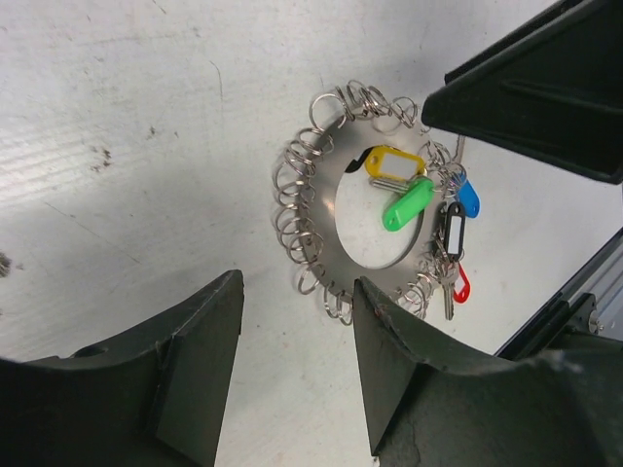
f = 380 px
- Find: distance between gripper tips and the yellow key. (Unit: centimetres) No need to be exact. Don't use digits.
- Fifteen centimetres.
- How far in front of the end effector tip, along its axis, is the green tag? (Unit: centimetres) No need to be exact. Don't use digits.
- Eleven centimetres.
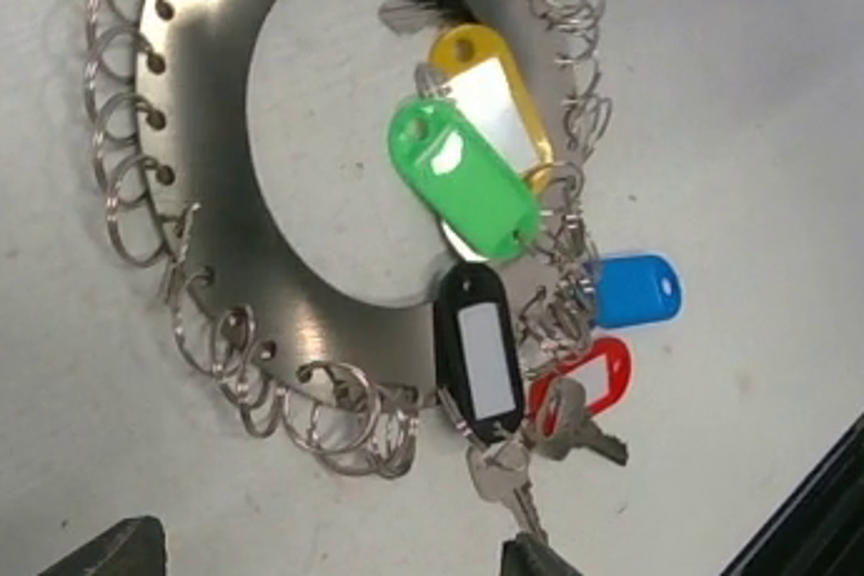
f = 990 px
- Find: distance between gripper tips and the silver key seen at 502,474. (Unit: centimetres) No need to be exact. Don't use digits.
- Fourteen centimetres.
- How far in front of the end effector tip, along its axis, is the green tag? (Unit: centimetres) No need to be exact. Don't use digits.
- Fourteen centimetres.
